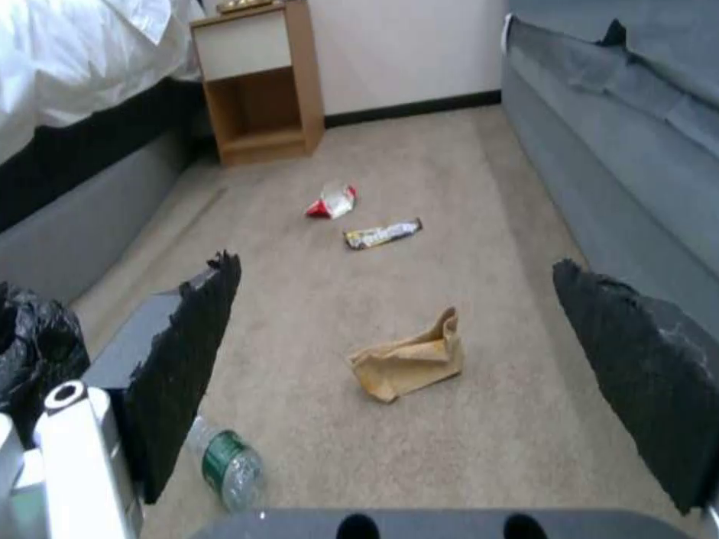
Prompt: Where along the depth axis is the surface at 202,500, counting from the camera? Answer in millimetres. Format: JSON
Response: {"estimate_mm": 515}

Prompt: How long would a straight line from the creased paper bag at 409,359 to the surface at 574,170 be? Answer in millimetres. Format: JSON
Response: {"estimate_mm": 503}

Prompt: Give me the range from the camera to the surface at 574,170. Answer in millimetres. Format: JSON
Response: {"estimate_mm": 781}

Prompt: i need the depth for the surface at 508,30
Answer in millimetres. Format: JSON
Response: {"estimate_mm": 1235}

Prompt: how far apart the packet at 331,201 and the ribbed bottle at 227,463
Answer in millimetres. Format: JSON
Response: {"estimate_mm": 726}

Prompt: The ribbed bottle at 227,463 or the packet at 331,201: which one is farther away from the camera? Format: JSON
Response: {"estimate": "packet"}

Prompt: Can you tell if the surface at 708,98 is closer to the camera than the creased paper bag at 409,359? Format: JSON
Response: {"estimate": true}

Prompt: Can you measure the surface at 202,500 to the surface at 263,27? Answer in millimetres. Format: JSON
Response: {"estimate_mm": 1272}

